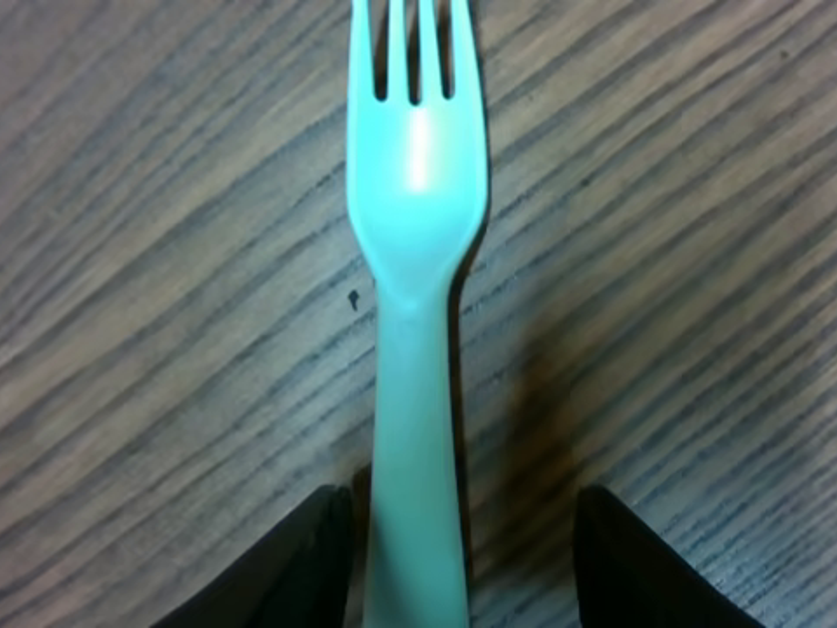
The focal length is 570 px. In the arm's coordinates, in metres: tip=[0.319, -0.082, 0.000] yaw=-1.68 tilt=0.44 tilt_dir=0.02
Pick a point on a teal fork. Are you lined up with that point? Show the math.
Teal fork: at (417, 164)
Going straight down, the gripper lands at: (454, 508)
Error right in the image ≈ -0.008 m
Error up in the image ≈ 0.062 m
Image right, in the arm's axes = (cos(yaw), sin(yaw)) = (cos(-1.68), sin(-1.68)) = (-0.109, -0.994)
Image up, in the arm's axes = (-sin(yaw), cos(yaw)) = (0.994, -0.109)
Move = error right · image right + error up · image up = -0.008 · (-0.109, -0.994) + 0.062 · (0.994, -0.109) = (0.062, 0.001) m
Goal = tip + move = (0.319, -0.082) + (0.062, 0.001) = (0.381, -0.081) m
Length of the move = √(0.062² + 0.001²) = 0.062 m
Lined up (within 0.02 m)? 0.062 ≥ 0.02, so no
